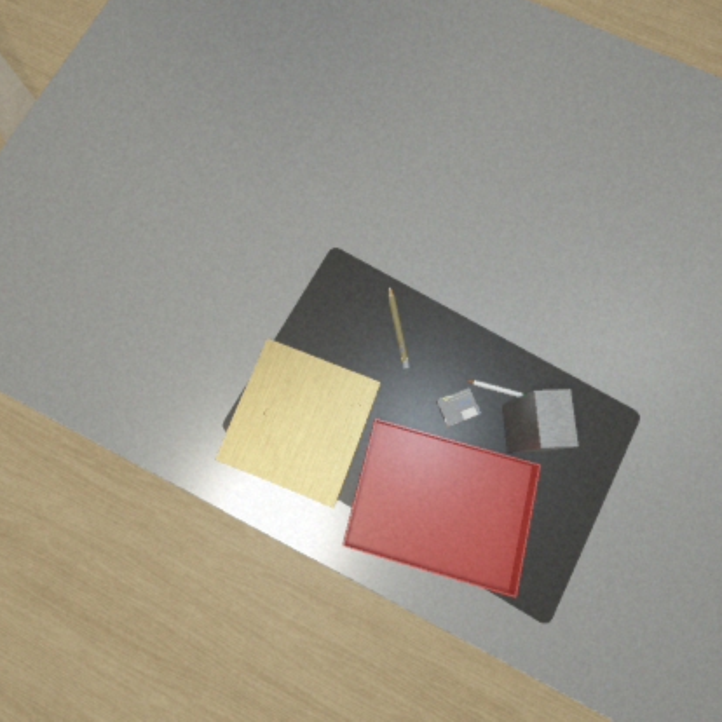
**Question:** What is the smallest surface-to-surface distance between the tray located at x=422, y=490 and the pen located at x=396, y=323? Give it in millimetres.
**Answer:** 89 mm.

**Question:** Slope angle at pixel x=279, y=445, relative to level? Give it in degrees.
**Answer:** 0 degrees.

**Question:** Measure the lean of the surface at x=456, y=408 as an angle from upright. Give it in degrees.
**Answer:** 90 degrees.

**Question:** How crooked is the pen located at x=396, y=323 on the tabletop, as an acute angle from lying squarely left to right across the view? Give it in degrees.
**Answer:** 79 degrees.

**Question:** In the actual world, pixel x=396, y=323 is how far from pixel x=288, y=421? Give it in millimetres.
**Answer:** 229 mm.

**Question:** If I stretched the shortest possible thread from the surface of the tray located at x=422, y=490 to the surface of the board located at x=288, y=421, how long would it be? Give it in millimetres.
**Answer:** 11 mm.

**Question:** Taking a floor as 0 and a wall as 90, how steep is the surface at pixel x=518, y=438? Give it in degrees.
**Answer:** 90 degrees.

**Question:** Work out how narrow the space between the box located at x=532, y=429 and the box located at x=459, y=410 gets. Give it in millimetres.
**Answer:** 36 mm.

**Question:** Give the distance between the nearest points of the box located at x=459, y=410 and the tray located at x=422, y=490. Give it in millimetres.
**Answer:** 20 mm.

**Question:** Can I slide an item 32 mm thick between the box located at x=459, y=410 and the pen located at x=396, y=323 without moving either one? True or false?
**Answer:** True.

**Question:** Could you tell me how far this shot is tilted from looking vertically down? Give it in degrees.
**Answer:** 11 degrees.

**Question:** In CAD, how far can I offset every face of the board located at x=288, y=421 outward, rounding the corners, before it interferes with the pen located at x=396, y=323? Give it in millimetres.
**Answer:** 43 mm.

